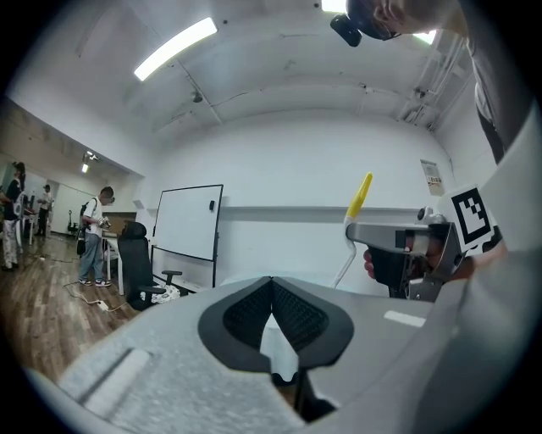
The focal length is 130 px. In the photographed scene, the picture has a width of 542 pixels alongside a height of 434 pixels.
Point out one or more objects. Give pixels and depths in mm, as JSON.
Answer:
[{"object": "brush", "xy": [360, 203], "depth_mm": 163}]

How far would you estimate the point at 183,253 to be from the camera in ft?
4.693

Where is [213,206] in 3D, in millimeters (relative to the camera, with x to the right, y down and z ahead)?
(-699, -93, 1468)

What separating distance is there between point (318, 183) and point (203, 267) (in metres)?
1.931

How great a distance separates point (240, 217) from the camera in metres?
1.702

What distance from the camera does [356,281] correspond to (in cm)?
122.7

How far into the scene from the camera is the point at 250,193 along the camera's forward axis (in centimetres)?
157.5

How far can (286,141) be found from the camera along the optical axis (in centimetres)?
164.2

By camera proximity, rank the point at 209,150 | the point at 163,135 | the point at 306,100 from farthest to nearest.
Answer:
the point at 163,135 → the point at 209,150 → the point at 306,100

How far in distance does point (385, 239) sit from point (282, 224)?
1.456 metres

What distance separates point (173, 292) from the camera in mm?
1067

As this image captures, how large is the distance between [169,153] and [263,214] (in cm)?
263.2

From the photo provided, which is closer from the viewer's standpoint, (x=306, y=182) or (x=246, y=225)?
(x=306, y=182)

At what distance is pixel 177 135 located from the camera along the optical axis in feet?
7.374

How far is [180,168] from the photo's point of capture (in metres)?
2.023

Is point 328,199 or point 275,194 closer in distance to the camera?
point 328,199

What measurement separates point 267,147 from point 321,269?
1753mm

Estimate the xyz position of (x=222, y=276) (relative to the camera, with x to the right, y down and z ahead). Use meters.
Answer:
(-0.674, 0.861, 1.584)
